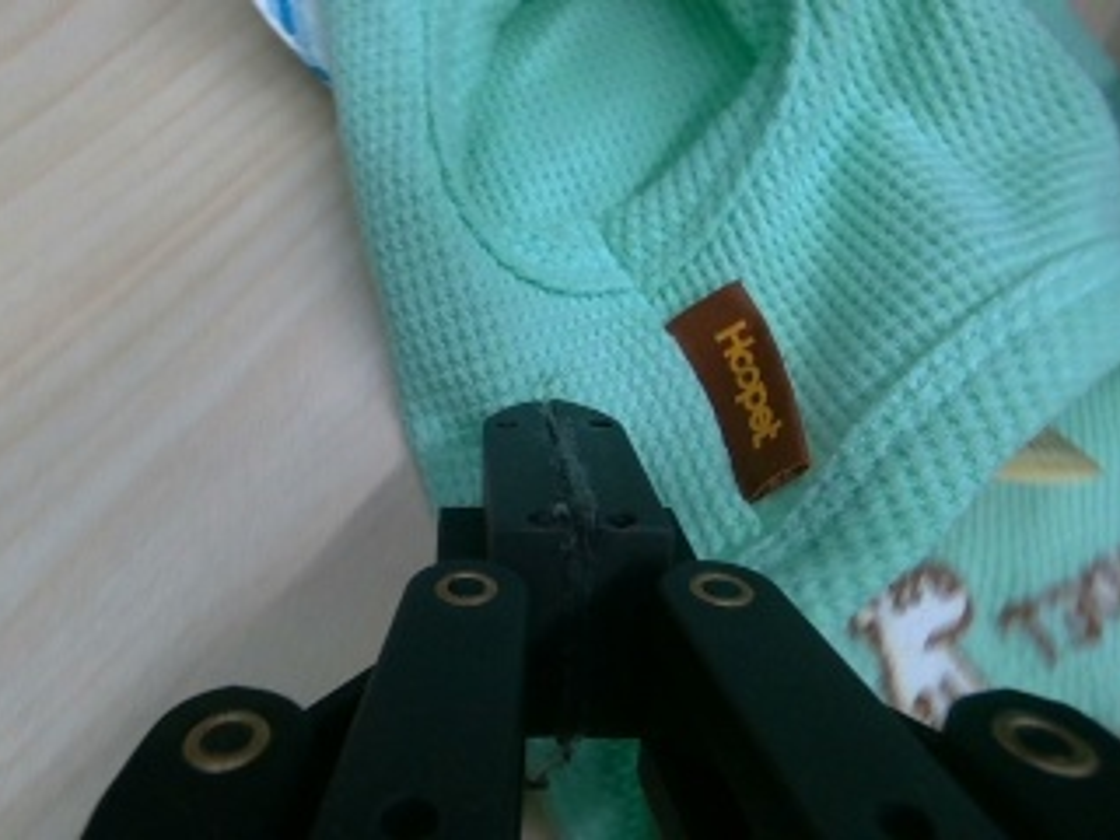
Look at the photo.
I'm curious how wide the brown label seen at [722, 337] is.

0.010 m

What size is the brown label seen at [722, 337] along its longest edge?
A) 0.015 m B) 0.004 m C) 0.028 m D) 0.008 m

C

